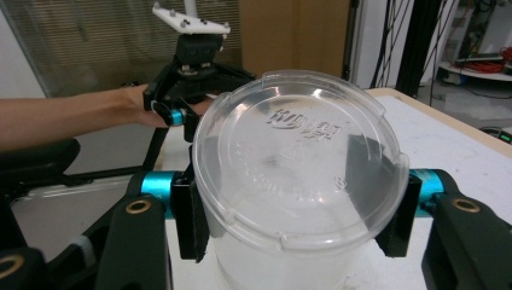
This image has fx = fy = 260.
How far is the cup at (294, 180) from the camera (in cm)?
7.5
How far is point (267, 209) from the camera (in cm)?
7.1
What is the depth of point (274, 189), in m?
0.074
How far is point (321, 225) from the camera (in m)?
0.069
